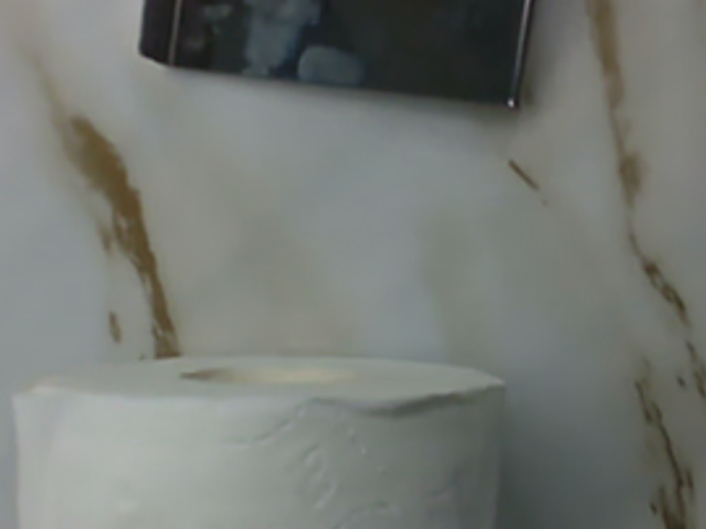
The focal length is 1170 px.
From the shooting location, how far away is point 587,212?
316mm

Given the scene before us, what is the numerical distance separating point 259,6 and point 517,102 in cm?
7.2

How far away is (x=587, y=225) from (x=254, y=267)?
90 millimetres

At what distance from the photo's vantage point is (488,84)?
0.310m

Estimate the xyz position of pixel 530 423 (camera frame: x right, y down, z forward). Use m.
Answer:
(0.047, 0.043, 0.318)

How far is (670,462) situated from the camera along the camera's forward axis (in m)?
0.317

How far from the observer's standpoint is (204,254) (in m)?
0.320

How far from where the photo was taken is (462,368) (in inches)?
12.50

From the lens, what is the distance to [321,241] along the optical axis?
1.046 feet

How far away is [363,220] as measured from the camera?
0.318 metres

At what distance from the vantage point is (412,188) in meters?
0.318

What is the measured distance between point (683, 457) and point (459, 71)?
0.118 meters

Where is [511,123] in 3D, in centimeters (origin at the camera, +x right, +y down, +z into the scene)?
(4.2, -3.7, 31.6)

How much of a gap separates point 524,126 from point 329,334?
7.6cm

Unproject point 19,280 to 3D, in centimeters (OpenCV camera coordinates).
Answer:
(-9.2, 0.4, 32.2)

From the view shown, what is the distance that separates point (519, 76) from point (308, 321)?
0.280 feet

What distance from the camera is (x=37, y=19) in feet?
1.049

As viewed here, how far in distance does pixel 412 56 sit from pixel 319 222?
1.99 inches
